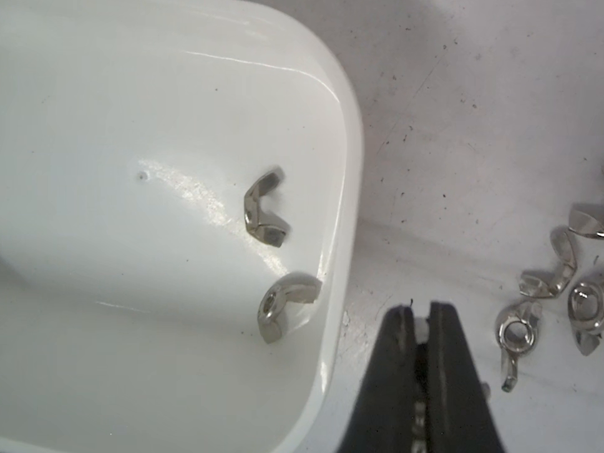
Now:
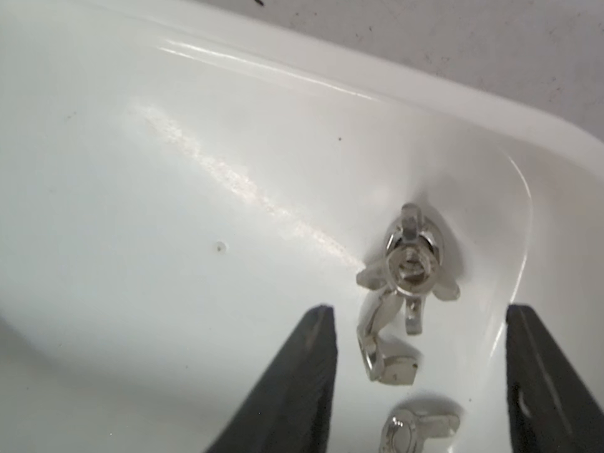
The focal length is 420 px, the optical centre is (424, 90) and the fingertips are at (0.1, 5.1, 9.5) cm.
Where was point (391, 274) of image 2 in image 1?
[260, 171]
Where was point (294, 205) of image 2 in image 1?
[190, 139]
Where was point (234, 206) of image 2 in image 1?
[152, 146]
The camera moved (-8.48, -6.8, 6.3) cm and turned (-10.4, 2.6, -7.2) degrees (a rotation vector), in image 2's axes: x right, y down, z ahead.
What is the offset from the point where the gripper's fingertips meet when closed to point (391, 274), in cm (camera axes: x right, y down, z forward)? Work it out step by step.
Same point in image 1: (260, 171)
Lens distortion: small
Without the rotation = (260, 171) rotated by (10.4, -2.6, 7.2) degrees = (236, 72)
Shift in y = 72 − 274 = -202 px
Pixels from centre = 72 − 90 = -18 px
Depth = (focal length × move down − pixels from centre × move ahead) / shift = (420 × (-6.8) − (-18) × 6.3) / (-202) = (-2856 − (-113.4)) / (-202) = -2742.6 / (-202) = 13.6 cm
Right of the camera ≈ -1.1 cm
Down from the camera ≈ 5.5 cm
Offset = (right, down, depth) − fingertips = (-1.1, 5.5, 13.6) − (0.1, 5.1, 9.5) = (-1.2, 0.4, 4.1) cm
Is that point where the fingertips would close? no
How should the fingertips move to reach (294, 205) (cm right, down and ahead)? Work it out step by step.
Same point in image 1: (190, 139)
Lens distortion: small
Without the rotation = (190, 139) rotated by (10.4, -2.6, 7.2) degrees = (164, 31)
Shift in y = 31 − 205 = -174 px
Pixels from centre = 31 − 90 = -59 px
Depth = (focal length × move down − pixels from centre × move ahead) / shift = (420 × (-6.8) − (-59) × 6.3) / (-174) = (-2856 − (-371.7)) / (-174) = -2484.3 / (-174) = 14.3 cm
Right of the camera ≈ -4.4 cm
Down from the camera ≈ 3.7 cm
Offset = (right, down, depth) − fingertips = (-4.4, 3.7, 14.3) − (0.1, 5.1, 9.5) = (-4.5, -1.4, 4.8) cm
Is that point where the fingertips would close? no
